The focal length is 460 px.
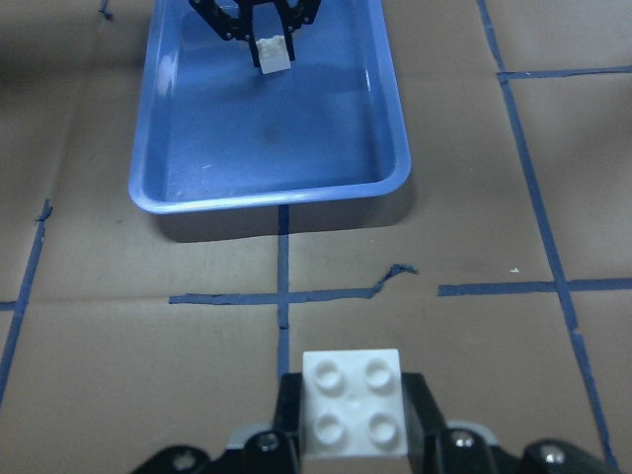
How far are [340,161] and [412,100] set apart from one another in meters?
0.111

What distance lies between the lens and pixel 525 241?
41.0cm

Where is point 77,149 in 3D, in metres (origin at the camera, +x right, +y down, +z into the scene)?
(-0.259, -0.094, 0.494)

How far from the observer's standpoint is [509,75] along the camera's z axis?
1.647ft

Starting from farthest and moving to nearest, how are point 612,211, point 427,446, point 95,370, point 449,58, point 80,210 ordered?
point 449,58 → point 80,210 → point 612,211 → point 95,370 → point 427,446

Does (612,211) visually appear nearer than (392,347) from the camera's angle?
No

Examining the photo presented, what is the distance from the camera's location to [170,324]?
39.7cm

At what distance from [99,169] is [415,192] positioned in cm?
32.6

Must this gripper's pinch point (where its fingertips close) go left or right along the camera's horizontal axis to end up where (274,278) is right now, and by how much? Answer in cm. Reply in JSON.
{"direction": "left", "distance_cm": 5.1}

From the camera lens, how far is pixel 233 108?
0.505 m

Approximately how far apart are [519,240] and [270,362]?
24.4 centimetres

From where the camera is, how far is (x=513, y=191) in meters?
0.435

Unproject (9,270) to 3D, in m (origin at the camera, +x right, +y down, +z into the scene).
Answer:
(-0.291, 0.031, 0.432)

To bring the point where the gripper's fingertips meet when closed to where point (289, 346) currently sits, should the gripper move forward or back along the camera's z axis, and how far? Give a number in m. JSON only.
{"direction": "forward", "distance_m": 0.222}

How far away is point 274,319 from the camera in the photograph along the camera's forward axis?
1.288ft

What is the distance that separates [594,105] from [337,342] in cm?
36.4

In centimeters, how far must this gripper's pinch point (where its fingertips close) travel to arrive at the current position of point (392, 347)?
22.4

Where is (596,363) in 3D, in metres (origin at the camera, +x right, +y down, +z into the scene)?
(0.219, 0.100, 0.359)

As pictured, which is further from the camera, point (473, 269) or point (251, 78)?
point (251, 78)

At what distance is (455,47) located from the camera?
1.728 feet

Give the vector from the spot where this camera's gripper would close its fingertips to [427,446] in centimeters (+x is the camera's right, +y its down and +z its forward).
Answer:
(1.7, -0.2, -3.9)

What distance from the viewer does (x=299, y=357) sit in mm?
376

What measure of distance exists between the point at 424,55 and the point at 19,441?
1.772ft

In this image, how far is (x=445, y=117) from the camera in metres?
0.482

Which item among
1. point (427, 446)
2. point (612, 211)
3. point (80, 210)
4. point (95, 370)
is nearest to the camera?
point (427, 446)

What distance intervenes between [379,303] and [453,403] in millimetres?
96

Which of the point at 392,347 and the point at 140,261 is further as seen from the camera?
the point at 140,261
